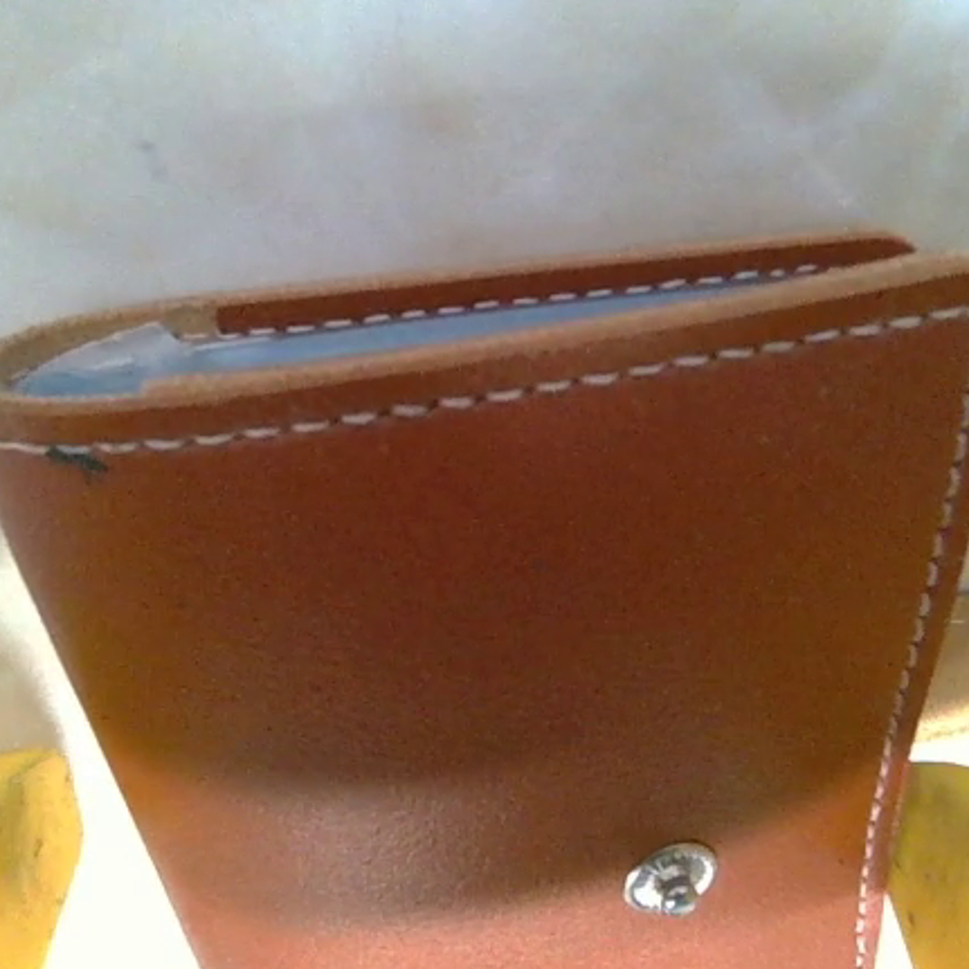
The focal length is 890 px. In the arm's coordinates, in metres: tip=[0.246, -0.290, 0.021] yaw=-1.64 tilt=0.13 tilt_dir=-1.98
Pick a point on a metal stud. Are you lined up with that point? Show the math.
Metal stud: at (668, 882)
Where the gripper would land: (480, 800)
Error right in the image ~ 0.015 m
Error up in the image ~ 0.005 m, after correcting for the viewing angle (in raw pixels, the point is below the landing spot)
Image right, in the arm's axes = (cos(yaw), sin(yaw)) = (cos(-1.64), sin(-1.64)) = (-0.069, -0.998)
Image up, in the arm's axes = (-sin(yaw), cos(yaw)) = (0.998, -0.069)
Move = error right * image right + error up * image up = 0.015 * (-0.069, -0.998) + 0.005 * (0.998, -0.069) = (0.004, -0.015) m
New position = tip + move = (0.246, -0.290) + (0.004, -0.015) = (0.250, -0.305) m
Distance to move = sqrt(0.004**2 + (-0.015)**2) = 0.016 m
Lined up (within 0.02 m)? 0.016 < 0.02, so yes
